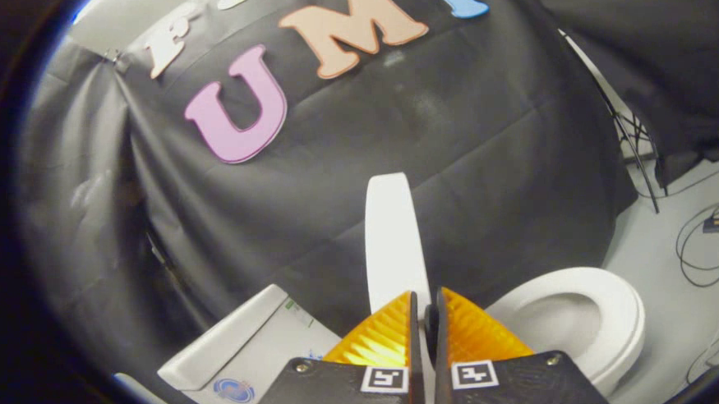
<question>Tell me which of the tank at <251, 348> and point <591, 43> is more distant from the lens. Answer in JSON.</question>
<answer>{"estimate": "point <591, 43>"}</answer>
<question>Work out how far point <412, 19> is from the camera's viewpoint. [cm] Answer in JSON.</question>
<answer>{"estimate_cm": 60.3}</answer>
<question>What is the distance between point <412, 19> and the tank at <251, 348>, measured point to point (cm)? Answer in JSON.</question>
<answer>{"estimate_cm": 92.3}</answer>
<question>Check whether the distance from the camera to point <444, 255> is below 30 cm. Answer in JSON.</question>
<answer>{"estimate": false}</answer>
